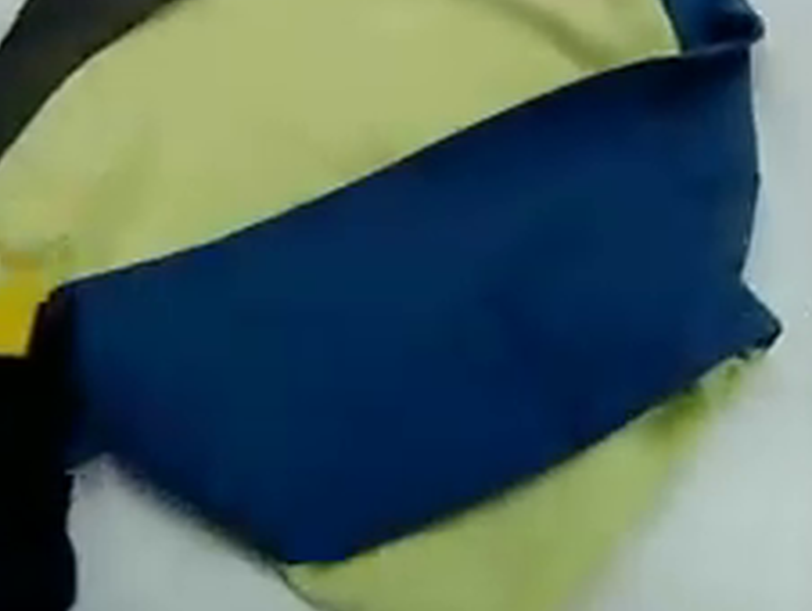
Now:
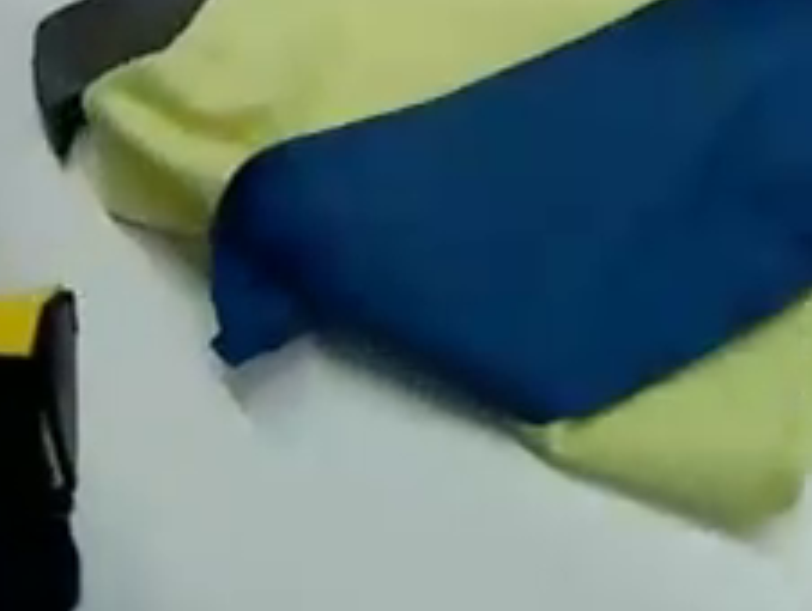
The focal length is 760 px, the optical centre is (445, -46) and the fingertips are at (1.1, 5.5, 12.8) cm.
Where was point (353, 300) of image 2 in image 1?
[138, 439]
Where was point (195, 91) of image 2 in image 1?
[11, 219]
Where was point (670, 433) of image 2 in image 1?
[418, 584]
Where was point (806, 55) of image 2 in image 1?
[616, 193]
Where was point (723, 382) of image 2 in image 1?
[476, 539]
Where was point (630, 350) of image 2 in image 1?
[383, 503]
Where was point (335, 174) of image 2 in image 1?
[134, 312]
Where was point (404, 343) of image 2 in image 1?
[179, 484]
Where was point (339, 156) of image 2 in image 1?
[139, 293]
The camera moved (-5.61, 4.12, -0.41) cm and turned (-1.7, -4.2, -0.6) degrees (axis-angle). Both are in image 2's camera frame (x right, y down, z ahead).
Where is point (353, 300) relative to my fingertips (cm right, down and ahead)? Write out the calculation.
In image 1: (138, 439)
Lens distortion: too large to triangulate
Depth by eye ~ 19.3 cm
Right of the camera ~ -2.5 cm
Down from the camera ~ 9.5 cm
Offset = (right, down, depth) - fingertips = (-2.5, 9.5, 19.3) - (1.1, 5.5, 12.8) = (-3.6, 4.0, 6.5) cm
If I closed now, would that point be between the fingertips? no
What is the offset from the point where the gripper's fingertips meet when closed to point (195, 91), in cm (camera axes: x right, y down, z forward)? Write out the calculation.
In image 1: (11, 219)
Lens distortion: too large to triangulate
Depth by eye ~ 24.5 cm
Right of the camera ~ -8.5 cm
Down from the camera ~ 4.7 cm
Offset = (right, down, depth) - fingertips = (-8.5, 4.7, 24.5) - (1.1, 5.5, 12.8) = (-9.6, -0.8, 11.7) cm
If I closed now, would that point be between the fingertips? no
